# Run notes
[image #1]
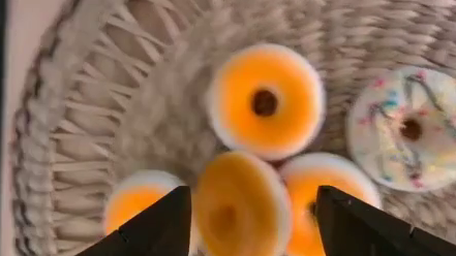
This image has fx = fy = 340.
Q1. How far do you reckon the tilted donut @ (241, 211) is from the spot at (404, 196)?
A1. Approx. 7.6 centimeters.

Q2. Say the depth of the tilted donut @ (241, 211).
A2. Approx. 12.8 centimeters.

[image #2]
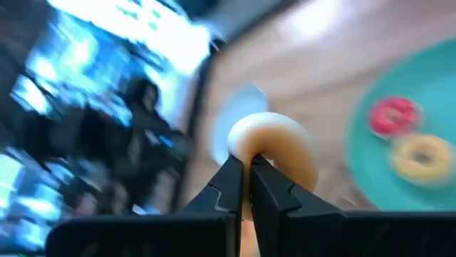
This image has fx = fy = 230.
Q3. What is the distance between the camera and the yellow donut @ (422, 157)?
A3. Approx. 21.6 centimeters.

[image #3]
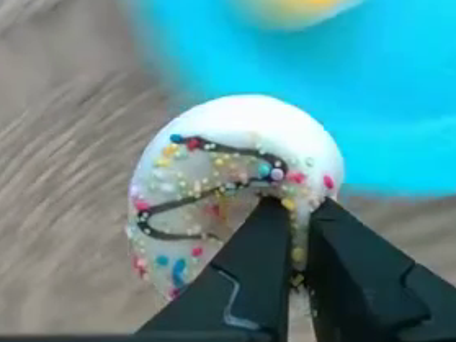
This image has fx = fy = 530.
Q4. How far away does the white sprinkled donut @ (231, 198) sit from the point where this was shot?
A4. Approx. 10.4 centimeters.

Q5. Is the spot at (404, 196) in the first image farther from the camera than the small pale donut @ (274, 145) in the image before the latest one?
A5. Yes.

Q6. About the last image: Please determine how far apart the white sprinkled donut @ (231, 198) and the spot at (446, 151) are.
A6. Approx. 11.2 centimeters.

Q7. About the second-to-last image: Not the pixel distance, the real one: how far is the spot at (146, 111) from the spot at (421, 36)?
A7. Approx. 35.5 centimeters.

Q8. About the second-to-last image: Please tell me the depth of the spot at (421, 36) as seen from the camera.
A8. Approx. 27.5 centimeters.

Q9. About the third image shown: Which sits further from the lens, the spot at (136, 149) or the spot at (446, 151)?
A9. The spot at (136, 149).

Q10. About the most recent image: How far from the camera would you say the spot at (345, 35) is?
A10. Approx. 19.7 centimeters.

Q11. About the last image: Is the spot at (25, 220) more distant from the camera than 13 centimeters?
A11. Yes.

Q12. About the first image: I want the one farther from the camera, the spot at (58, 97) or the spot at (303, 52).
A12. The spot at (58, 97).

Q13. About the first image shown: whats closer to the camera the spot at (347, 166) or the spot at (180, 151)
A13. The spot at (347, 166).

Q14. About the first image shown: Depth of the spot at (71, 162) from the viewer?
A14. Approx. 18.2 centimeters.

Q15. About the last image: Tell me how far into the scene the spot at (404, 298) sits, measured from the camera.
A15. Approx. 6.5 centimeters.

